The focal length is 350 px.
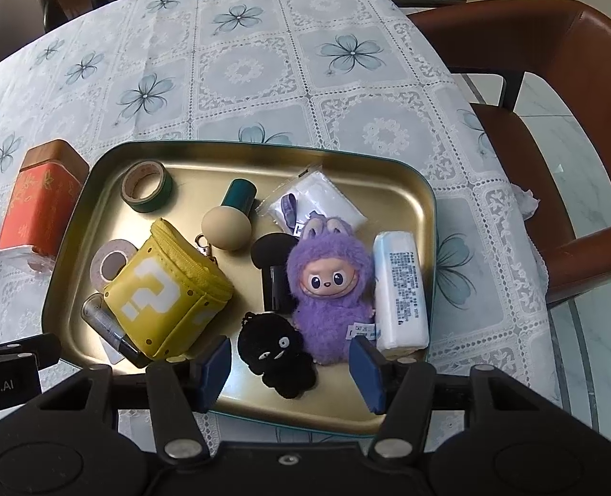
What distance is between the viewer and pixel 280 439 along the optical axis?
226mm

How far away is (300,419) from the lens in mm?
227

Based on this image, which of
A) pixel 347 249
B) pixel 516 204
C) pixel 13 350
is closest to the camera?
pixel 13 350

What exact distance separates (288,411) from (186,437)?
192 mm

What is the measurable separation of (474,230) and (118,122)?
15.31 inches

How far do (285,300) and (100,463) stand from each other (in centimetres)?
20.0

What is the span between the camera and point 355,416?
228mm

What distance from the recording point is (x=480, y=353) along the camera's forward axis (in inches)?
9.44

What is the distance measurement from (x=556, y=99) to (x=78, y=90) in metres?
1.846

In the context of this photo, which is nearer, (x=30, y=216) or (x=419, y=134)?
(x=30, y=216)

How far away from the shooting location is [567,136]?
121.0 cm

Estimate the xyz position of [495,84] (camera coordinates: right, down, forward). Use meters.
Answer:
(0.856, -0.738, 1.320)

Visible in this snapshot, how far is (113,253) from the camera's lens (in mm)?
262

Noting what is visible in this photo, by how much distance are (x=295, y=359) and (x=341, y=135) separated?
0.207 meters

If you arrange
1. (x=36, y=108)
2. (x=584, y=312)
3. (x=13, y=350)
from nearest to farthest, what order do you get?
(x=13, y=350) → (x=36, y=108) → (x=584, y=312)

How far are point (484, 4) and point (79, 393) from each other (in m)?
0.770

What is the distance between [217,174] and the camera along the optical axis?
0.307 metres

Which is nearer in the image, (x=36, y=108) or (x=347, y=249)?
(x=347, y=249)

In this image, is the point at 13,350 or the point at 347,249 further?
the point at 347,249

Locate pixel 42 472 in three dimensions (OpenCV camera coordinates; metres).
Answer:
(-0.043, 0.037, 0.038)

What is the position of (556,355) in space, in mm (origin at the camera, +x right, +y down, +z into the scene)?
(806, 331, 895)

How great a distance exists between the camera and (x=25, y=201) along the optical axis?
248mm

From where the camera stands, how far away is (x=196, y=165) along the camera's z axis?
0.310 meters
